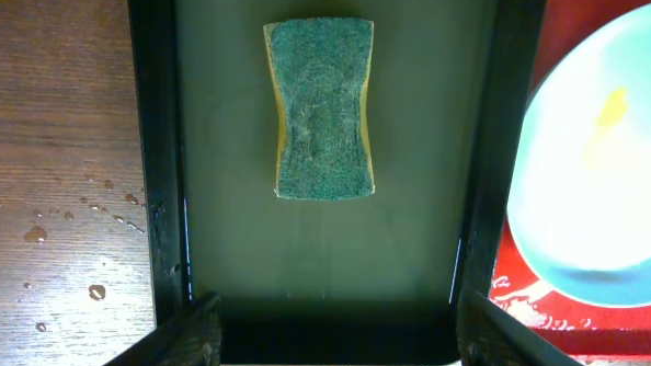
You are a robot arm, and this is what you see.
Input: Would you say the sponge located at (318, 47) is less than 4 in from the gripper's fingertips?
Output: No.
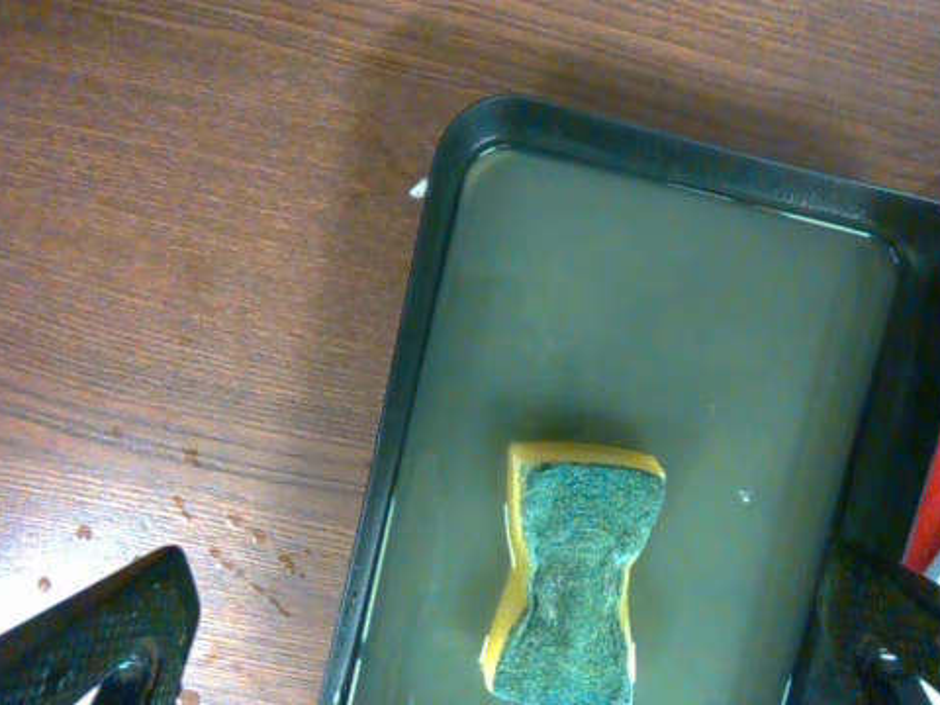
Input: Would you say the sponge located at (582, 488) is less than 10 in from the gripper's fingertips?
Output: Yes.
